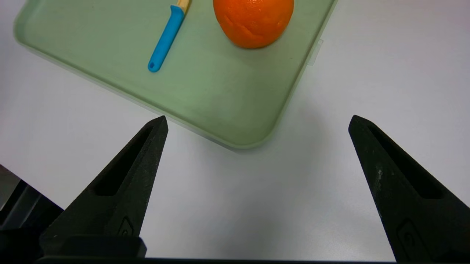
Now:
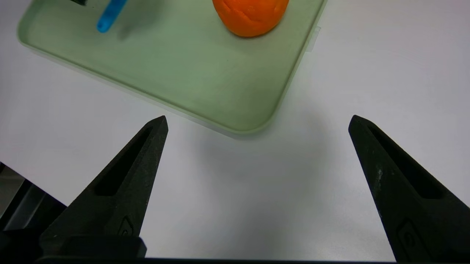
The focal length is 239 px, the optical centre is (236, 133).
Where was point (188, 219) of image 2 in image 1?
[185, 230]
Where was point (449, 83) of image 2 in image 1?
[449, 104]
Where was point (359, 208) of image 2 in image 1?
[355, 227]
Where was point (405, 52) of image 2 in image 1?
[407, 71]
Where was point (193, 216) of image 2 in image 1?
[190, 227]
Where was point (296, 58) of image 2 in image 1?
[298, 72]
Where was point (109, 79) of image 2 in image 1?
[108, 84]
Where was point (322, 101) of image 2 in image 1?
[322, 117]
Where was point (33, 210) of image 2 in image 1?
[29, 209]
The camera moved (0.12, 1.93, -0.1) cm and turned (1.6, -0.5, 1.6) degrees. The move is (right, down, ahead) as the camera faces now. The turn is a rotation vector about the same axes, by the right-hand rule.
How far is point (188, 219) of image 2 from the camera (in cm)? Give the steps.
In image 1: (185, 230)
Lens distortion: small
Corrected for the turn = (185, 230) rotated by (-1.6, 0.5, -1.6) degrees = (189, 239)
Disparity in y = 239 - 219 = 20 px
Pixels from centre = 239 - 133 = 106 px
Depth = (focal length * move down - pixels from centre * move ahead) / disparity = (239 * 1.93 - 106 * (-0.1)) / 20 = (461.27 - (-10.6)) / 20 = 471.87 / 20 = 23.6 cm
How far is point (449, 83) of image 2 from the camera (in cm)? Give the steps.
In image 1: (449, 104)
Lens distortion: small
Corrected for the turn = (449, 104) rotated by (-1.6, 0.5, -1.6) degrees = (451, 105)
Disparity in y = 105 - 83 = 22 px
Pixels from centre = 105 - 133 = -28 px
Depth = (focal length * move down - pixels from centre * move ahead) / disparity = (239 * 1.93 - (-28) * (-0.1)) / 22 = (461.27 - 2.8) / 22 = 458.47 / 22 = 20.8 cm
